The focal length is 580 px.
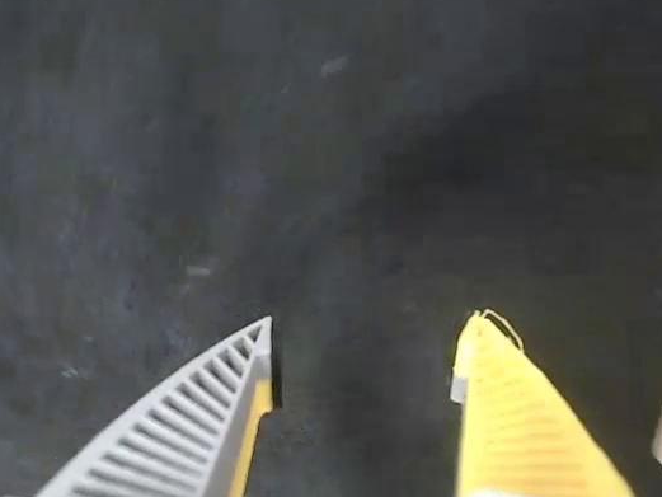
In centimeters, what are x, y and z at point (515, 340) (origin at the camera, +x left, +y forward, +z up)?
(-5.3, 16.8, -2.6)

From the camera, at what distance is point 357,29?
14.6 cm

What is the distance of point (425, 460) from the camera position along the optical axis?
17.7cm

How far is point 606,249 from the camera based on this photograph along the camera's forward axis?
16.1cm

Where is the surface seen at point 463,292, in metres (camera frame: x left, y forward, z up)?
(-0.037, 0.164, -0.012)

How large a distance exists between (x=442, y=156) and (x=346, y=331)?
0.182 feet

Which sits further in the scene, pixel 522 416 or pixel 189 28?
pixel 189 28

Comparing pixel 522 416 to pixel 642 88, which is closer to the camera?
pixel 522 416

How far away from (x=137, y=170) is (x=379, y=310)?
0.077m

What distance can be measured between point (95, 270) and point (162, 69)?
0.058 metres

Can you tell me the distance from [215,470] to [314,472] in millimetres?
99

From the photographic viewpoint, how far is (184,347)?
16.7cm

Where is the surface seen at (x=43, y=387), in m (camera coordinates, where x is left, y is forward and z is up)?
(0.086, 0.170, -0.041)

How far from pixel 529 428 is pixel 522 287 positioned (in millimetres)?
76

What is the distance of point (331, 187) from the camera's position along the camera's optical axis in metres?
0.156

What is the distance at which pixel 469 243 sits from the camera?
0.160 m

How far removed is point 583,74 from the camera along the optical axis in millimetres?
150

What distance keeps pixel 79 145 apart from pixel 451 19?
0.101 metres

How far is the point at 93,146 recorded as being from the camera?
152mm

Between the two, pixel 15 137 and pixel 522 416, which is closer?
pixel 522 416

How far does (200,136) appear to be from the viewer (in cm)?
15.2
